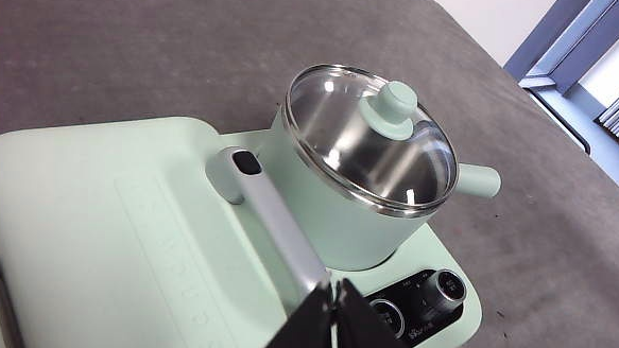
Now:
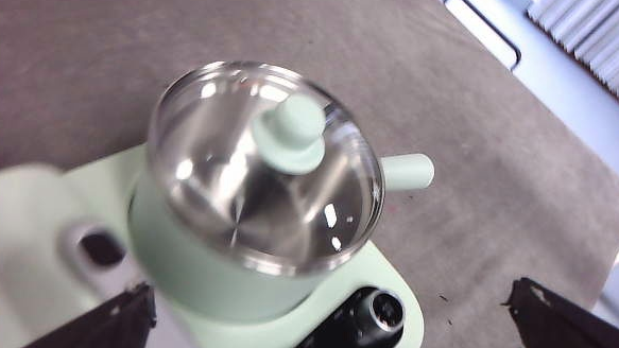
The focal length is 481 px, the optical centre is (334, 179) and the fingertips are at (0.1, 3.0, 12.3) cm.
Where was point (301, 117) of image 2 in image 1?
[400, 95]
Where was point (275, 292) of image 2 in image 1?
[363, 235]
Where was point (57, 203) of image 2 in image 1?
[209, 140]
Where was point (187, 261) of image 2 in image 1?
[300, 193]
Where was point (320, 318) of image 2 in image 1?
[391, 281]
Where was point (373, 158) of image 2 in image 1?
[450, 151]
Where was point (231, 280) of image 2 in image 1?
[335, 210]
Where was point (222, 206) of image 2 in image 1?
[332, 155]
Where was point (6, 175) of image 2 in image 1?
[175, 118]
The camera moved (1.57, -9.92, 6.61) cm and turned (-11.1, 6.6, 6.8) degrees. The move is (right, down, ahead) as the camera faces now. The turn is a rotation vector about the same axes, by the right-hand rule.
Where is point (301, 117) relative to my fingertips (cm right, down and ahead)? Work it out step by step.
In image 1: (400, 95)
Lens distortion: small
Corrected for the turn = (400, 95) rotated by (11.1, -6.6, -6.8) degrees = (330, -9)
Parallax in y = -9 - 117 = -126 px
Pixels from centre = -9 - 179 = -188 px
Depth = (focal length × move down - pixels from centre × move ahead) / parallax = (481 × (-9.92) - (-188) × 6.61) / (-126) = (-4771.52 - (-1242.68)) / (-126) = -3528.84 / (-126) = 28.0 cm
Right of the camera = (x - centre x) × depth / focal length = (301 - 334) × 28.0 / 481 = -1.9 cm
Down from the camera = (y - centre y) × depth / focal length = (117 - 179) × 28.0 / 481 = -3.6 cm
From the fingertips = (right, down, depth) - fingertips = (-1.9, -3.6, 28.0) - (0.1, 3.0, 12.3) = (-2.0, -6.6, 15.7) cm
Is that point where the fingertips would close? no
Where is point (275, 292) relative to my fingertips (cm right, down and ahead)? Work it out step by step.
In image 1: (363, 235)
Lens distortion: small
Corrected for the turn = (363, 235) rotated by (11.1, -6.6, -6.8) degrees = (308, 141)
Parallax in y = 141 - 292 = -151 px
Pixels from centre = 141 - 179 = -38 px
Depth = (focal length × move down - pixels from centre × move ahead) / parallax = (481 × (-9.92) - (-38) × 6.61) / (-151) = (-4771.52 - (-251.18)) / (-151) = -4520.34 / (-151) = 29.9 cm
Right of the camera = (x - centre x) × depth / focal length = (275 - 334) × 29.9 / 481 = -3.7 cm
Down from the camera = (y - centre y) × depth / focal length = (292 - 179) × 29.9 / 481 = 7.0 cm
From the fingertips = (right, down, depth) - fingertips = (-3.7, 7.0, 29.9) - (0.1, 3.0, 12.3) = (-3.8, 4.0, 17.6) cm
Is that point where the fingertips would close? no
